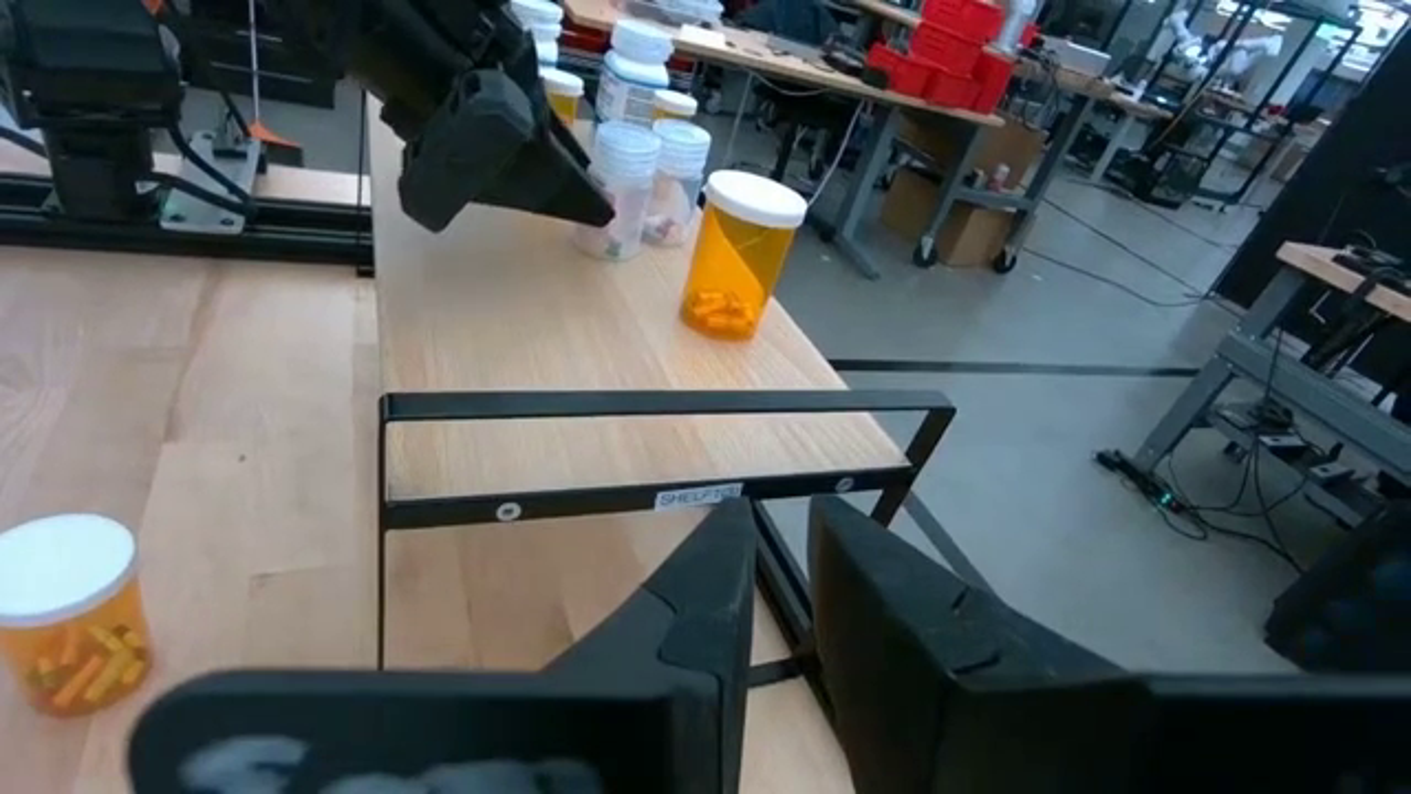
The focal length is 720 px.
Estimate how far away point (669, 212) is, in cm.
39.2
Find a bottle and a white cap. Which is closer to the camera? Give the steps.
Bottle: at (633, 65), depth ≈ 46.7 cm
White cap: at (67, 552), depth ≈ 25.0 cm
Compare the depths: 25.0 < 46.7
Answer: white cap
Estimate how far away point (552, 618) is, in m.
0.361
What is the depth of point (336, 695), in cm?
3.5
